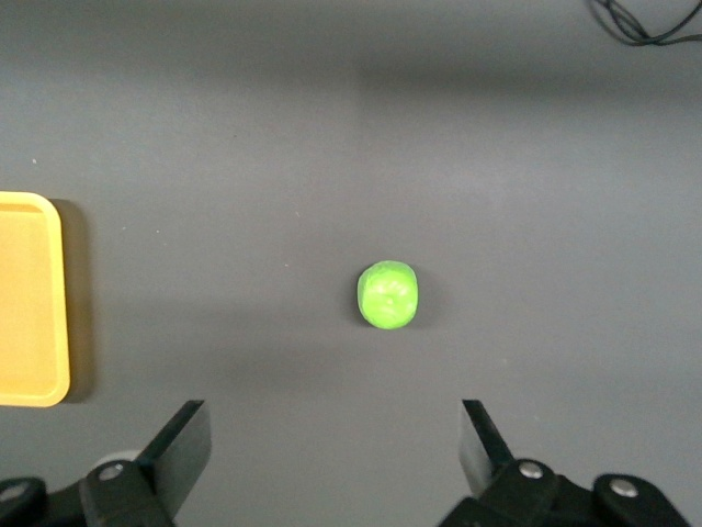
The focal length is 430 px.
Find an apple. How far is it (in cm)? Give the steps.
Pixel: (387, 295)
Endpoints: (387, 260), (387, 329)
Size in pixels = 329 − 260 = 69 px
Physical size ≈ 7.6 cm
Depth = focal length × physical size / size in pixels = 430 × 7.6 / 69 = 47.4 cm
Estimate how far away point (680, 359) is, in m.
0.52
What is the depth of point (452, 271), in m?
0.51
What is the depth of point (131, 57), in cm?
49.4
